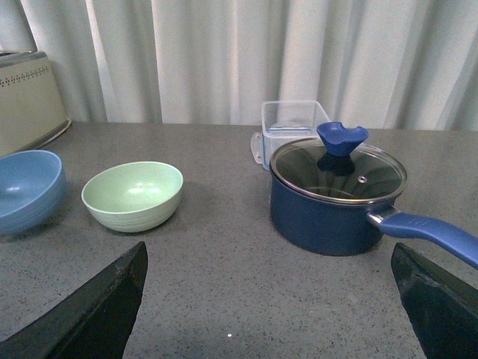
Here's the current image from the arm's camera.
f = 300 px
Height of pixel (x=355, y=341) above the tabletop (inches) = 0.0
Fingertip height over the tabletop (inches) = 7.6
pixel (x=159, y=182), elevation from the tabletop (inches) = 1.0
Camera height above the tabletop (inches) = 10.4
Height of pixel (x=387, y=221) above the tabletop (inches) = 2.8
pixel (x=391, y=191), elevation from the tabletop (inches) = 3.4
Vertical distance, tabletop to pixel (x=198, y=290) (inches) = 0.0
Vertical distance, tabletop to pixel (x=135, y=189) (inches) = 0.7
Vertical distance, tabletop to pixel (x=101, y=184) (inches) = 1.9
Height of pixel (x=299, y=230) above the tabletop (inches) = 1.2
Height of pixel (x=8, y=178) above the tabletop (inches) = 2.0
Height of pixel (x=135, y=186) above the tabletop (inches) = 0.9
